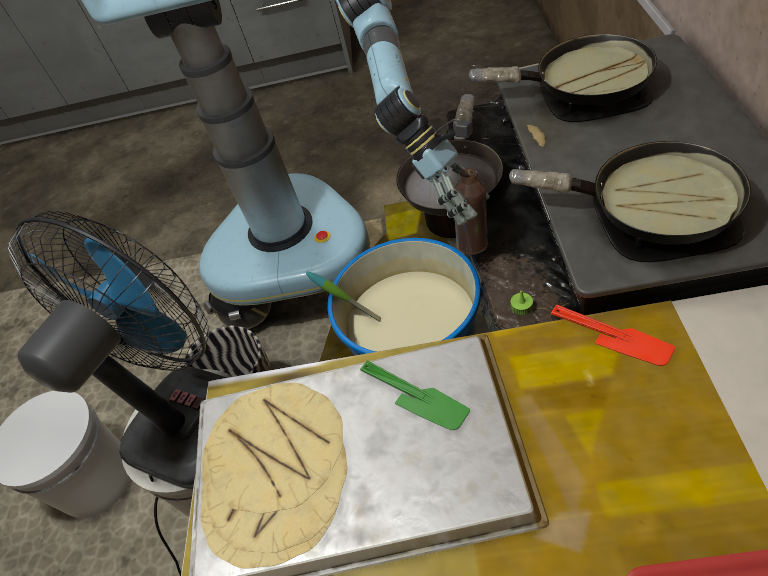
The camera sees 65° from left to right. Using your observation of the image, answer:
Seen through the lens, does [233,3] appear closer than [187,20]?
No

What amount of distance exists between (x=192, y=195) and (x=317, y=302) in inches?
33.78

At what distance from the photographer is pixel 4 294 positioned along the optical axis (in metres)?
2.26

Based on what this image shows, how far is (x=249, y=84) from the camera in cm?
288.6

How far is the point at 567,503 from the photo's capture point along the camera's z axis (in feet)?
2.75

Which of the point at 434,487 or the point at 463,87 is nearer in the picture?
the point at 434,487

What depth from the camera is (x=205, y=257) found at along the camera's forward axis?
1780mm

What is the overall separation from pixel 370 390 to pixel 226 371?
2.578ft

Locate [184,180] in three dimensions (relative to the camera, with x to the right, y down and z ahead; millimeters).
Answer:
(-825, -444, 2513)

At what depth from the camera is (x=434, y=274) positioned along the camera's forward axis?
1.40 meters

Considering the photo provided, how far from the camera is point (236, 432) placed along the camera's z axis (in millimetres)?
983

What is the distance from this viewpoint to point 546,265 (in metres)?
1.20

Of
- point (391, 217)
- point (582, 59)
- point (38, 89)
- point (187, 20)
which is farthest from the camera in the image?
point (38, 89)

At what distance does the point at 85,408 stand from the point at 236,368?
1.249ft

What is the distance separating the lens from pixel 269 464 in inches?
36.71

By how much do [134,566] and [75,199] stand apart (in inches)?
65.89

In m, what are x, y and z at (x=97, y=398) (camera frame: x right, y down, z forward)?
(-0.872, 0.336, 1.849)

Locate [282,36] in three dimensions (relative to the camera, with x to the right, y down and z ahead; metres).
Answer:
(-0.444, -1.100, 2.659)

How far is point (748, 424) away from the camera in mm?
860

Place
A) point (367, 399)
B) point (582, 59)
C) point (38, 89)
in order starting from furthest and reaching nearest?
point (38, 89) → point (582, 59) → point (367, 399)

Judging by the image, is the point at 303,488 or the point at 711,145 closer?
the point at 303,488

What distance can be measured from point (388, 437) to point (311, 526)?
16.9 cm

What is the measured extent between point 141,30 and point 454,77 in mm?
1353
